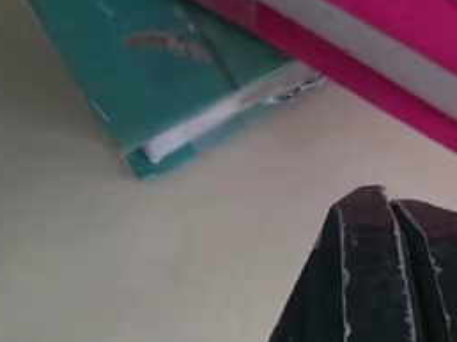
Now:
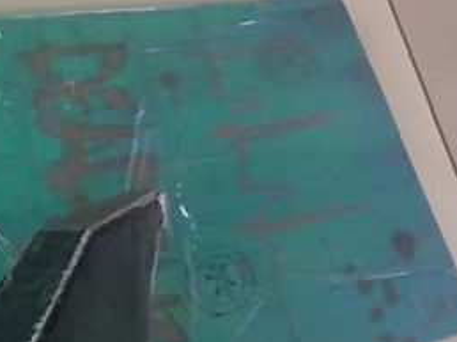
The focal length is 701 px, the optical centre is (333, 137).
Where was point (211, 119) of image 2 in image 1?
out of view
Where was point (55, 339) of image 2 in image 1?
on the gripper
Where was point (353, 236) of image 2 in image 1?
out of view
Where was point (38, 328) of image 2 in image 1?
on the gripper
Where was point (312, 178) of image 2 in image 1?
out of view
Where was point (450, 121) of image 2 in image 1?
out of view
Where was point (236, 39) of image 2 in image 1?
out of view
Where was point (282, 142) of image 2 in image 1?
out of view
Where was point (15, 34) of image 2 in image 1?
out of view
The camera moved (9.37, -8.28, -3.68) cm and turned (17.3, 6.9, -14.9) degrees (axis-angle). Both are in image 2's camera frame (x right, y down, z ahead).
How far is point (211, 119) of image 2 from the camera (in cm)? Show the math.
Match in image 1: out of view, so can't triangulate
Estimated depth ≈ 28.8 cm
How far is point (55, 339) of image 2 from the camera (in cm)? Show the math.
Match in image 1: it moves with the camera, so can't triangulate
Estimated depth ≈ 6.5 cm
